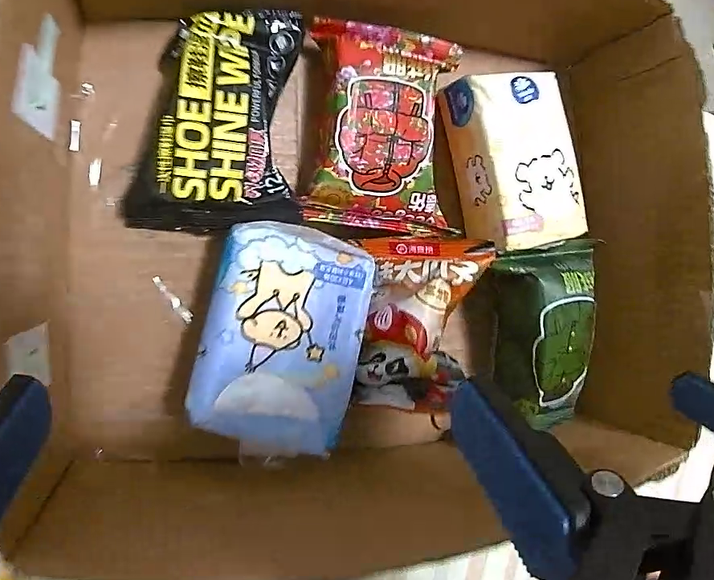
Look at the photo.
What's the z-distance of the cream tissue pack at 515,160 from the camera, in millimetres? Roughly 239 millimetres
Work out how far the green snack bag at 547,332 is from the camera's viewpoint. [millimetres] Roughly 244 millimetres
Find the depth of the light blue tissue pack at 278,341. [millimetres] Roughly 222 millimetres
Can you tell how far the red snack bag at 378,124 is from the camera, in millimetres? Roughly 233 millimetres
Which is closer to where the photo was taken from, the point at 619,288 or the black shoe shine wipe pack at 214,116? The black shoe shine wipe pack at 214,116
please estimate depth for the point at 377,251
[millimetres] Roughly 240 millimetres
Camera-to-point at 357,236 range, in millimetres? Roughly 245 millimetres
